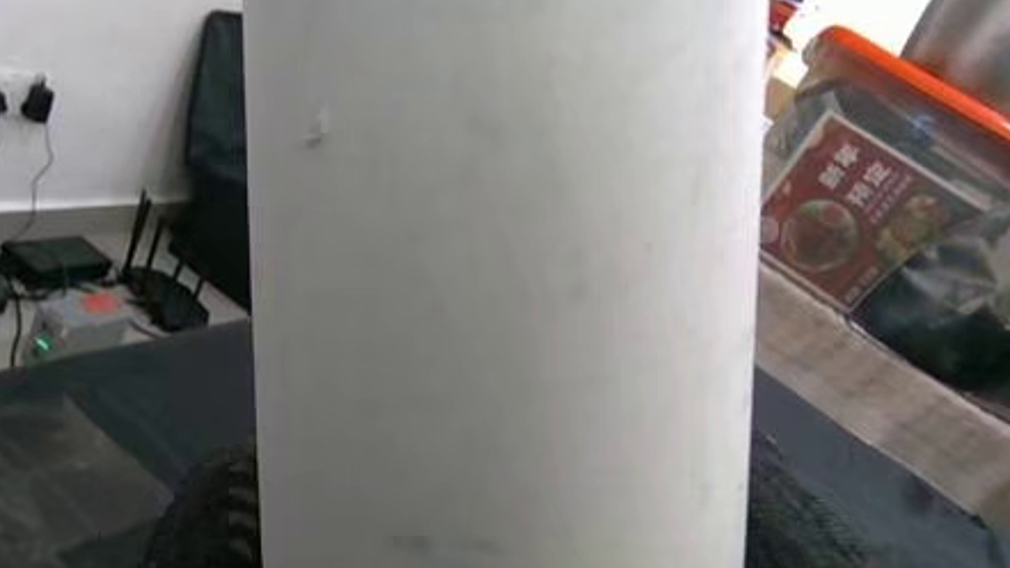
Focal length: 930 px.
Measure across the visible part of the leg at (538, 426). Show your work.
True span ≈ 3.4 cm
Endpoints: (257, 426), (750, 426)
Span in the image = 750 − 257 = 493 px
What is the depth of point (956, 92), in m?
1.10
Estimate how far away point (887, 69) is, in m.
1.14
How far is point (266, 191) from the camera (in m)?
0.06
